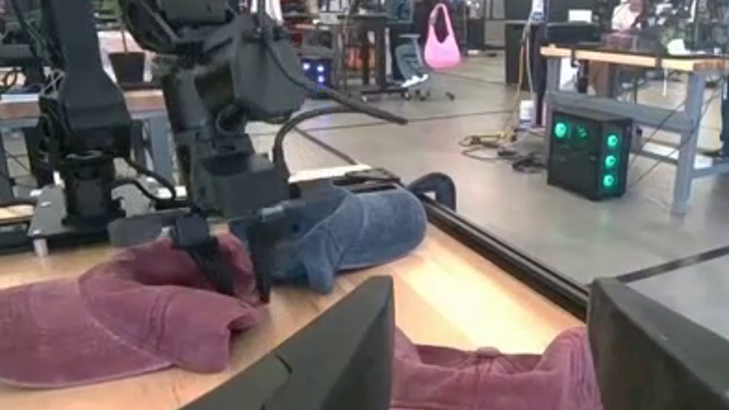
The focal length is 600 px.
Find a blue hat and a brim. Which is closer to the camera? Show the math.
Blue hat: at (357, 230), depth ≈ 61.4 cm
Brim: at (39, 345), depth ≈ 41.0 cm
Compare the depths: 41.0 < 61.4
Closer: brim
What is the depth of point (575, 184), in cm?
392.3
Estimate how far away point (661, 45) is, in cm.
341.5
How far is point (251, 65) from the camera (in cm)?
43.1
